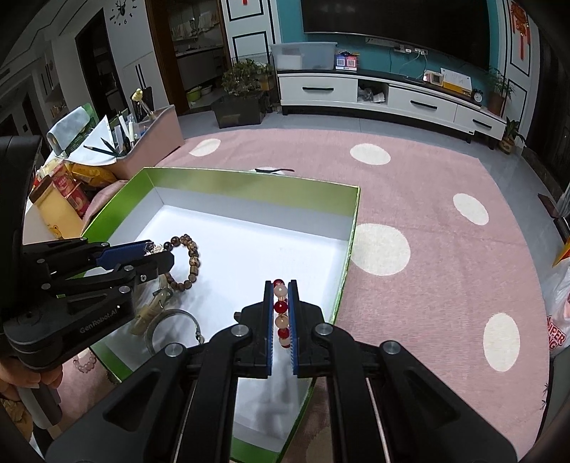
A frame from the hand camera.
How far back from the lens is pixel [126, 218]? Tell me briefly.
=> In camera coordinates, pixel [126, 218] has a depth of 24.2 cm.
How far back from the lens is pixel [174, 83]? Tell me briefly.
=> In camera coordinates, pixel [174, 83] has a depth of 195.8 cm.
How far back from the lens is pixel [366, 100]? Tell me briefly.
=> In camera coordinates, pixel [366, 100] has a depth of 139.7 cm.
How far back from the lens is pixel [460, 305]? Tell me briefly.
=> In camera coordinates, pixel [460, 305] has a depth of 15.9 cm.
How far back from the lens is pixel [231, 270]? Tell me briefly.
=> In camera coordinates, pixel [231, 270] has a depth of 21.9 cm.
How far back from the lens is pixel [241, 301]? Tell me briefly.
=> In camera coordinates, pixel [241, 301] has a depth of 19.5 cm.
